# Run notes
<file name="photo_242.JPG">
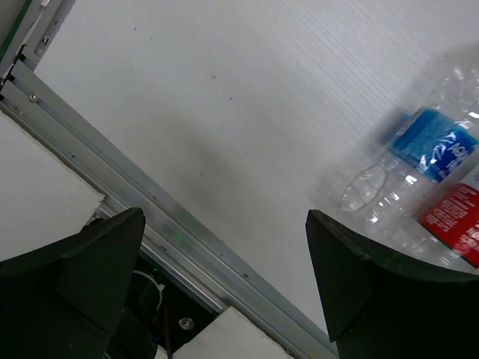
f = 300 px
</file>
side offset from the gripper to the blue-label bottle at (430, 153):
166 mm right.
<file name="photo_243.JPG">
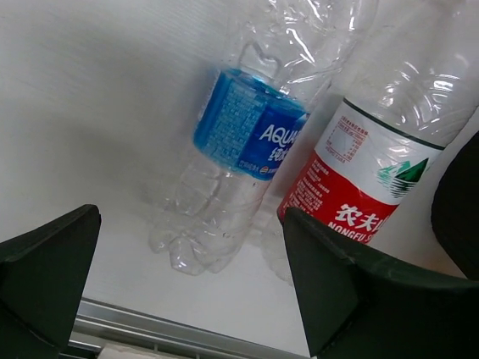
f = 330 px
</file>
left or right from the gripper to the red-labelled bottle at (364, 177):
Right.
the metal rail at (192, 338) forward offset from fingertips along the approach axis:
8 mm.
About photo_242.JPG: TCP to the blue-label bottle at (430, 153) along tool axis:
89 mm.
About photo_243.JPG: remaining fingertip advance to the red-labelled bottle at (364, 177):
36 mm.
